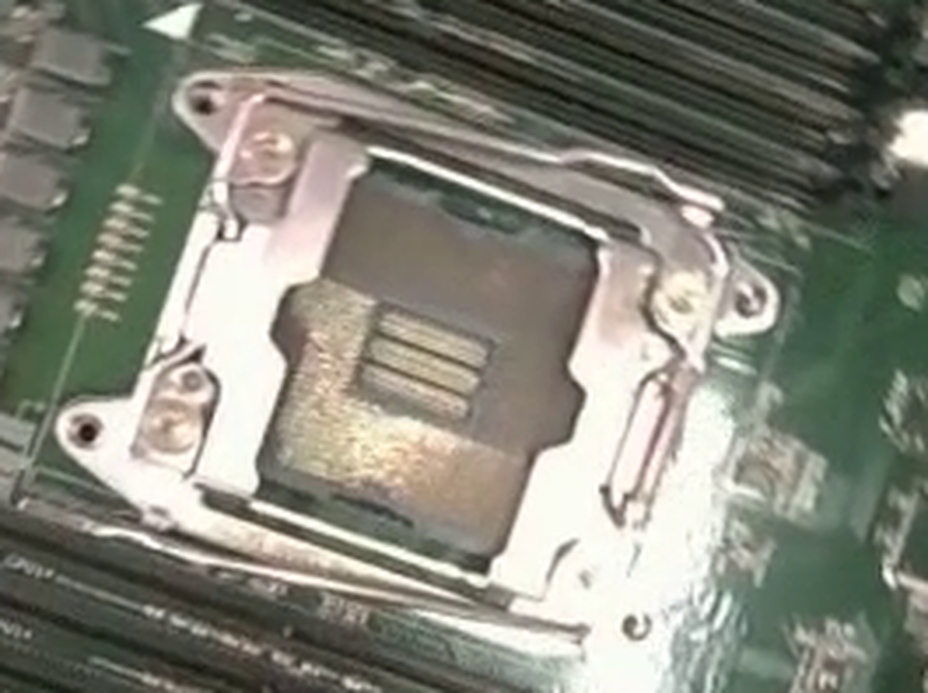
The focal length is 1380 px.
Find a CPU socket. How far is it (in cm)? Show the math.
Position in the image: (439, 330)
Opposite edges: (170, 294), (678, 430)
Size in the image = √((678 - 170)² + (430 - 294)²) = 526 px
Actual size ≈ 8.4 cm
Depth = focal length · actual size / size in the image = 1380 · 8.4 / 526 = 22.0 cm
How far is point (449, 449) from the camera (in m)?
0.222
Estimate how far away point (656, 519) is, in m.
0.227
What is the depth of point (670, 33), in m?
0.225
